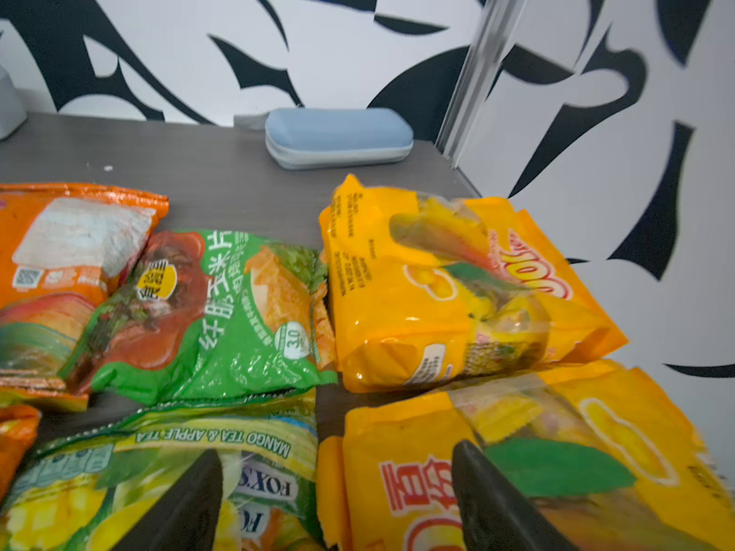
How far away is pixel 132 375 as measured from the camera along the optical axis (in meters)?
0.135

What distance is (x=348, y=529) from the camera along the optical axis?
0.388ft

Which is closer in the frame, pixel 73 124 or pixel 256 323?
pixel 256 323

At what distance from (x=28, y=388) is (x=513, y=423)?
0.225m

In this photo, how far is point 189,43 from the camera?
0.346 meters

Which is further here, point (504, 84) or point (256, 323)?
point (504, 84)

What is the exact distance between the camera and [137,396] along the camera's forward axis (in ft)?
0.468

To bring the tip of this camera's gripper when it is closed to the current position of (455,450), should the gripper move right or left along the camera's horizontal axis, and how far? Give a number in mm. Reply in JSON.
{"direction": "right", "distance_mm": 35}

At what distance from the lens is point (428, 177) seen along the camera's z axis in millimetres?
392

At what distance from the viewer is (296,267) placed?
206 mm

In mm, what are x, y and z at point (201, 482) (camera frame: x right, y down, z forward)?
(-41, 48, 72)

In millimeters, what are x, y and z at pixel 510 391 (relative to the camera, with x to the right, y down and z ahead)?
(67, 52, 153)

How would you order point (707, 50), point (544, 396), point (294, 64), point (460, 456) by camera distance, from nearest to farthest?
point (460, 456) < point (544, 396) < point (707, 50) < point (294, 64)

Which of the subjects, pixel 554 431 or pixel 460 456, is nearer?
pixel 460 456

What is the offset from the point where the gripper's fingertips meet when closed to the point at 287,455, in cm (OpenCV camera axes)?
(-2.8, 2.8, 4.7)

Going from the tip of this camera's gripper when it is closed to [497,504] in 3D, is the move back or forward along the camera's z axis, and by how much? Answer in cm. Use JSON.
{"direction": "back", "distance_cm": 2.5}

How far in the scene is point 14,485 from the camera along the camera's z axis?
10.8cm

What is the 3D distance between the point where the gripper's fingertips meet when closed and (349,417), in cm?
4.8

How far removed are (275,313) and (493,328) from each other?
0.115 metres

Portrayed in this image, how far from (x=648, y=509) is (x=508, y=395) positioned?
5.3 cm

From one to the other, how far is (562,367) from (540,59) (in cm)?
35.8

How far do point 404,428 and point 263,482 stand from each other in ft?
0.210

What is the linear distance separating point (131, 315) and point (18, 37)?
1.271 feet

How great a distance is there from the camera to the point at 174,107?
1.249ft

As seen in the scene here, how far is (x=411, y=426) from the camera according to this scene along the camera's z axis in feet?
0.446

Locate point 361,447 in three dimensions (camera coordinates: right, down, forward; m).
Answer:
(-0.003, 0.068, 0.131)

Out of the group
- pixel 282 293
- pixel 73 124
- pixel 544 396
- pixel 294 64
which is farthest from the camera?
pixel 294 64
